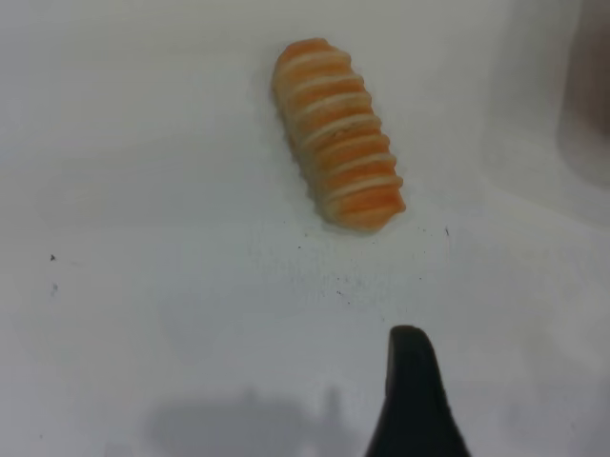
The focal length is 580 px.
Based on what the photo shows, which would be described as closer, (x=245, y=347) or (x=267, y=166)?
(x=245, y=347)

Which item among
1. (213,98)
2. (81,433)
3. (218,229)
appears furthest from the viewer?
(213,98)

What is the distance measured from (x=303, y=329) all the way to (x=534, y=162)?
0.219 meters

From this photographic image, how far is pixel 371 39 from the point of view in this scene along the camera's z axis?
0.464 metres

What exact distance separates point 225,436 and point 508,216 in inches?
9.92

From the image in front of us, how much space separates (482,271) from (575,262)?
0.070 m

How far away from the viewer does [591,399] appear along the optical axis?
1.313 feet

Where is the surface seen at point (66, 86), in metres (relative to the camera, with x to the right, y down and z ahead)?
(-0.177, -0.108, 0.425)

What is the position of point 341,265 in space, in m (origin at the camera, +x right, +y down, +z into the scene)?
(0.021, 0.021, 0.408)

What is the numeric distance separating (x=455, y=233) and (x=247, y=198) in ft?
0.499

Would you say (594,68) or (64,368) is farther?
(594,68)

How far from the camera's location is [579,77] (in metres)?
0.473

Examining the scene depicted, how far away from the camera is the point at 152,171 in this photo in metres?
0.413

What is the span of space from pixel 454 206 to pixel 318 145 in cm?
11.3

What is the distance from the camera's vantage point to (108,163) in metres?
0.411

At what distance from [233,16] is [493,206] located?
9.69 inches

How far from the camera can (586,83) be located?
0.473m

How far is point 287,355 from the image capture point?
0.386 m

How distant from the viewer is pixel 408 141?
44.2 centimetres

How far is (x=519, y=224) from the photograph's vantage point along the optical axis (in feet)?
1.416

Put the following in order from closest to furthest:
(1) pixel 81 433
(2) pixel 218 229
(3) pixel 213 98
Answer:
(1) pixel 81 433
(2) pixel 218 229
(3) pixel 213 98

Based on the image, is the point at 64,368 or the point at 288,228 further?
the point at 288,228

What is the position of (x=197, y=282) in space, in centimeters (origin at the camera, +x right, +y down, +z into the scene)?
(-7.7, 3.2, 39.4)
